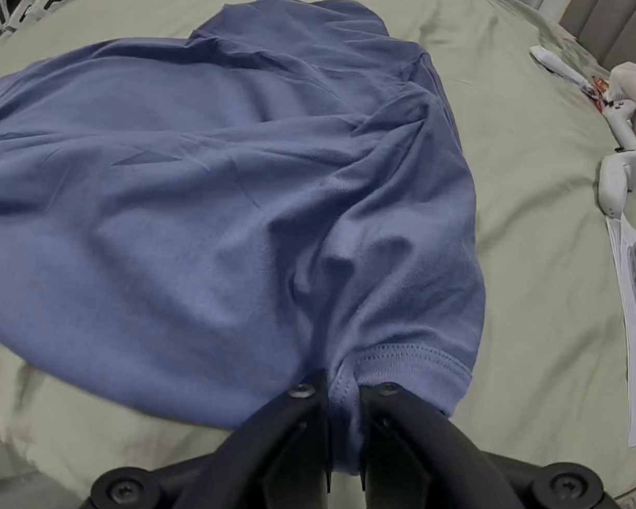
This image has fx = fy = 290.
(1) How far does the camera sit from the spot at (197, 285) in millimetres?
Solution: 124 mm
(2) At what distance from the camera does the spot at (122, 365) appear in millimetres?
Solution: 113 mm
(3) Depth of the spot at (541, 241) from the viewer in millimetres?
Solution: 164 mm
(4) The spot at (280, 318) and the spot at (197, 285): distance in millimetres?
Solution: 39 mm
(5) depth of the spot at (242, 78)
(Unit: millimetres)
Solution: 198 mm
